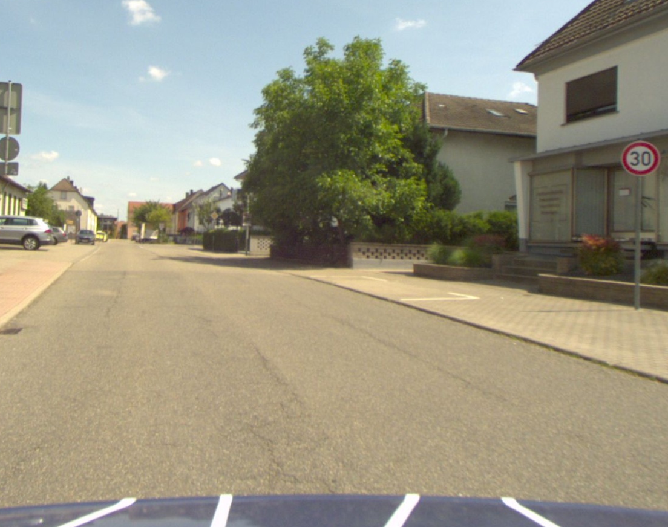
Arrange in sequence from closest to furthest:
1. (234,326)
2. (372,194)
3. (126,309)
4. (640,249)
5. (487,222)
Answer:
(234,326) → (126,309) → (640,249) → (372,194) → (487,222)

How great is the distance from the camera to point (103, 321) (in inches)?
348

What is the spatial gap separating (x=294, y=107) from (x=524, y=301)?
1421cm

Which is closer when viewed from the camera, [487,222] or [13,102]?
[13,102]

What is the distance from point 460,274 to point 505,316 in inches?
230

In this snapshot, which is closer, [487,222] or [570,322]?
[570,322]

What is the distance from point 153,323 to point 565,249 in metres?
14.1

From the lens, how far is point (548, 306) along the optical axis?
39.5ft

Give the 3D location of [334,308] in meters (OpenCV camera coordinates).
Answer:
(-0.10, 0.87, 11.30)

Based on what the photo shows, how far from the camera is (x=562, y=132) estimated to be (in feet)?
64.8

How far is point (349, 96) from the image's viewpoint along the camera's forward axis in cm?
2186

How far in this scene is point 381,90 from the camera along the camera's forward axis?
2337cm

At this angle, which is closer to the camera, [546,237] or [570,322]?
[570,322]

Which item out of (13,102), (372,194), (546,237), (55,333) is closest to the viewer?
(55,333)

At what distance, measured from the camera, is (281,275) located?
18745 mm

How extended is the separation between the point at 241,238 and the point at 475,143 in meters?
19.4

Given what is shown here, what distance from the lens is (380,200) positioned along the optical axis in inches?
891

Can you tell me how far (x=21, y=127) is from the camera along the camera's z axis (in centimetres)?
1206

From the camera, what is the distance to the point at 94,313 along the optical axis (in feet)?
31.4

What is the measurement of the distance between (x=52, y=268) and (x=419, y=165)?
51.3 ft

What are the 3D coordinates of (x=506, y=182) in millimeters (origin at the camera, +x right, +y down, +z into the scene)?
(7822, -3986, 28260)

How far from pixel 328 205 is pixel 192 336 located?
14972 millimetres

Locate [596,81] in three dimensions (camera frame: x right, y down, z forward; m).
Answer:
(7.87, -5.71, 18.67)
